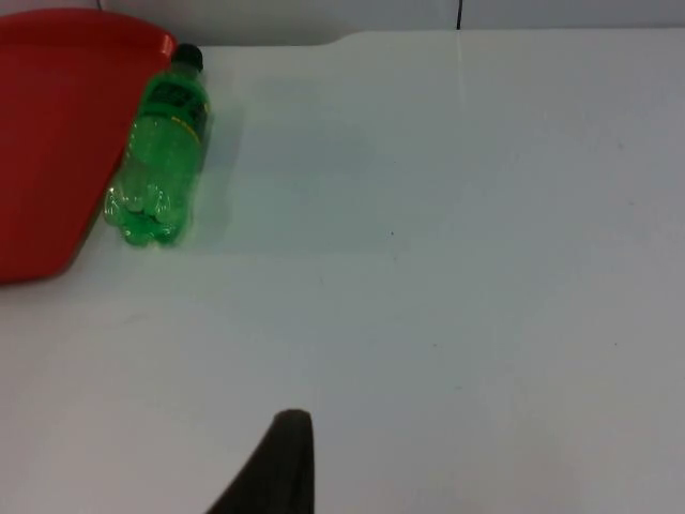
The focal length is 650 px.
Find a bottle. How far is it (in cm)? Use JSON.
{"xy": [157, 162], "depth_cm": 52.5}
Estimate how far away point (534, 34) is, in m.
0.72
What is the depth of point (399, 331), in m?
0.47
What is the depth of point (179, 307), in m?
0.49
